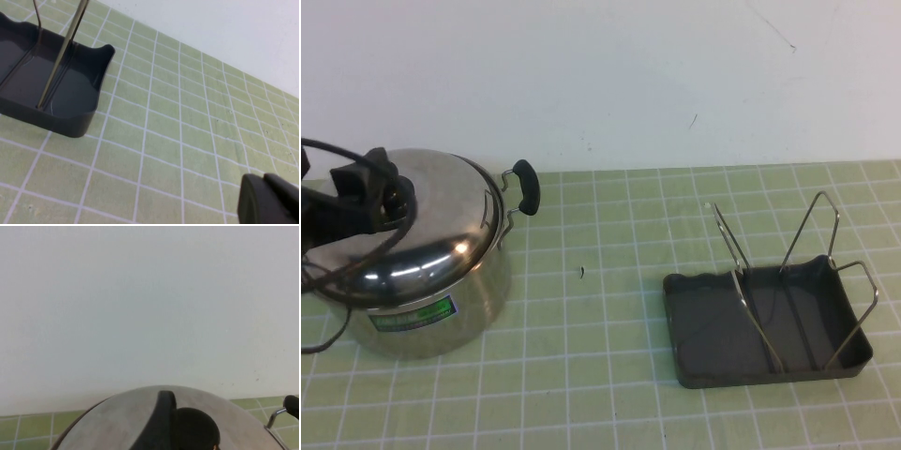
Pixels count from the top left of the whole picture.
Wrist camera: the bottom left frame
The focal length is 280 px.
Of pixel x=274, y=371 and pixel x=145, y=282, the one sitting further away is pixel x=274, y=371.
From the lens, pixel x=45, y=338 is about 38cm away.
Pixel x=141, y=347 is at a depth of 41cm.
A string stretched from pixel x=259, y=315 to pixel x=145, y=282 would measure 18cm.
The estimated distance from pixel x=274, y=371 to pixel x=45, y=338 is 37cm.
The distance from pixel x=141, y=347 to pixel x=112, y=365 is 5cm.
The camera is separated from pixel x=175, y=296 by 37cm.
